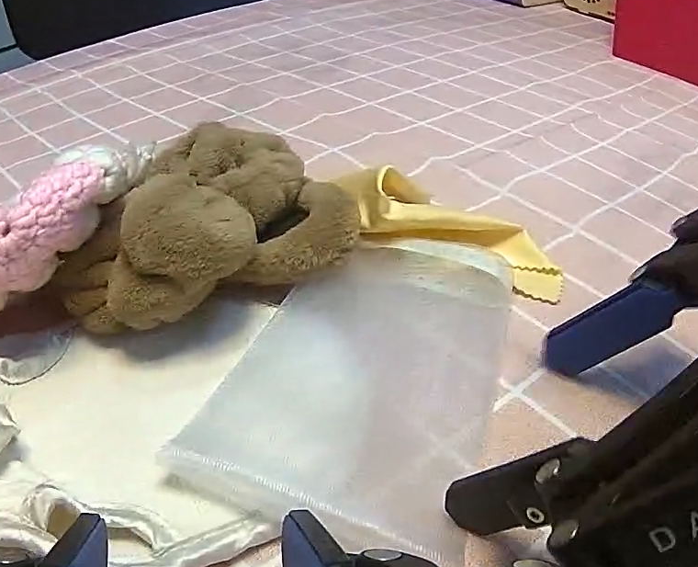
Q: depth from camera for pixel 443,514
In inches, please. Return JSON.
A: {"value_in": 7.7}
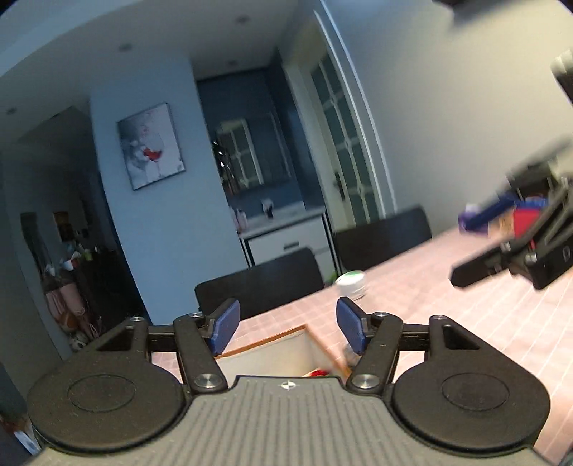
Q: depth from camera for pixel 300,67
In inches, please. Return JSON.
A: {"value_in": 76.3}
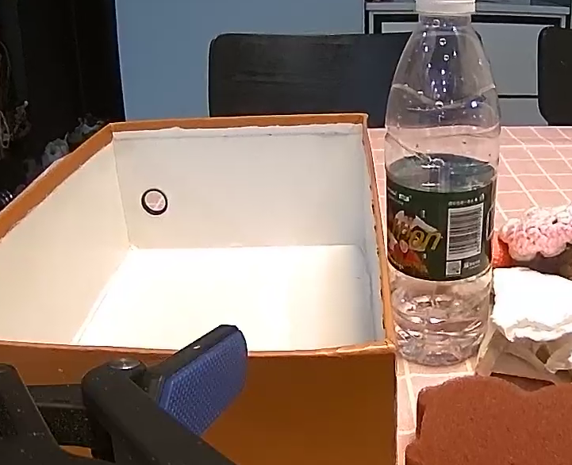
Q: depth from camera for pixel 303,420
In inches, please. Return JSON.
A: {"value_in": 7.8}
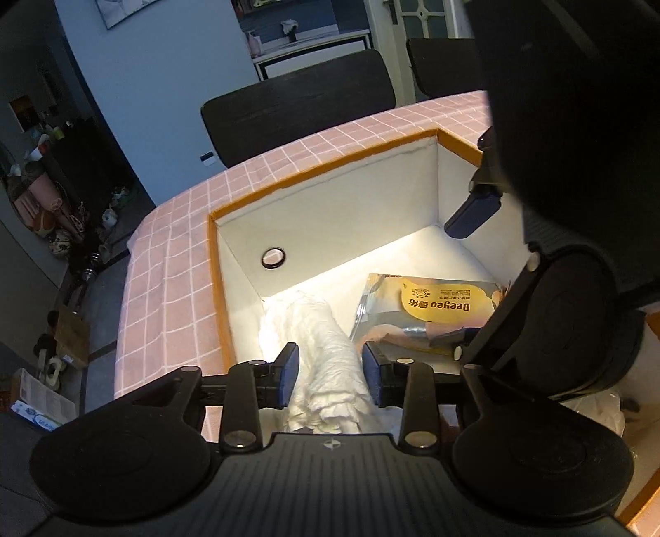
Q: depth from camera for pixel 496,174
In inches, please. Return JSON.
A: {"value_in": 5.3}
